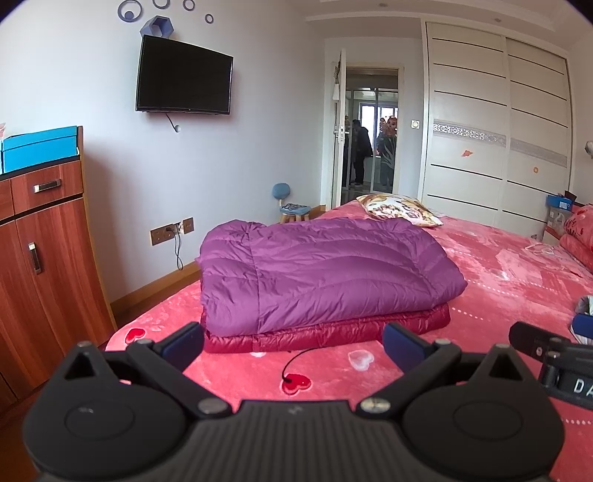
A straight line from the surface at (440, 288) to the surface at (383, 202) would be 0.88 metres long.
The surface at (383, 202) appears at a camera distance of 1.25 metres.
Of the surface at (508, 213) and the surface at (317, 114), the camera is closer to the surface at (508, 213).
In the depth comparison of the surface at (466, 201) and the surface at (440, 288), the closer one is the surface at (440, 288).
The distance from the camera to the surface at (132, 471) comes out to 0.04 metres.
